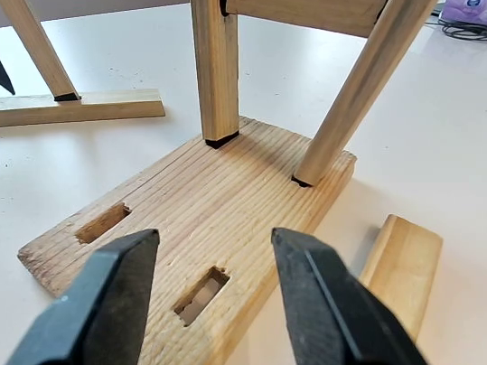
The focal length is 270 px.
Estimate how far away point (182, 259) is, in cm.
16.2
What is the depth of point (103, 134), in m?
0.303
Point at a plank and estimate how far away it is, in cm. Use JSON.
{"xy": [135, 104], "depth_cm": 31.6}
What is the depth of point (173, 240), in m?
0.171
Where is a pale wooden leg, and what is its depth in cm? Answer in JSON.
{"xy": [409, 4], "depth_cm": 12.3}
